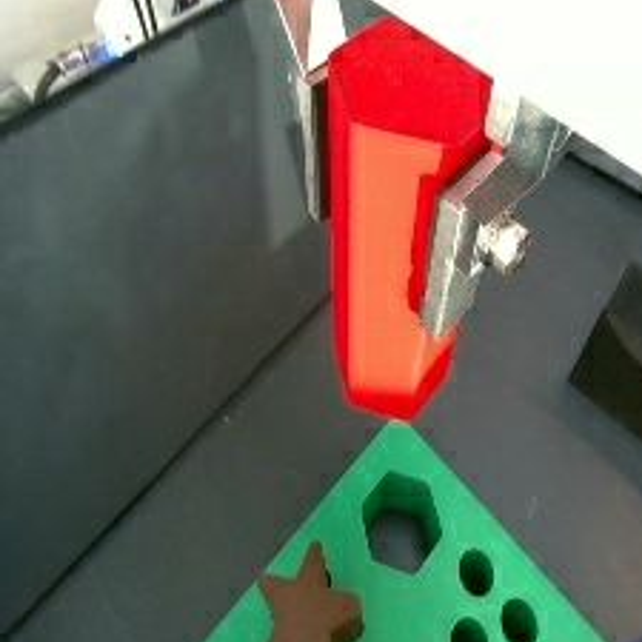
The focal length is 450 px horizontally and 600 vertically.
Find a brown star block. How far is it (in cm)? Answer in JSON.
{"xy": [312, 623], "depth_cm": 21.9}
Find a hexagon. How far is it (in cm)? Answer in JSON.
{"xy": [400, 515], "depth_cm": 33.9}
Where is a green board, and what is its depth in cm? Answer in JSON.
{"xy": [477, 620], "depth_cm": 26.5}
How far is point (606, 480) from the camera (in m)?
0.36
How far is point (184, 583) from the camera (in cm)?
32.3
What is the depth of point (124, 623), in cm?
31.1
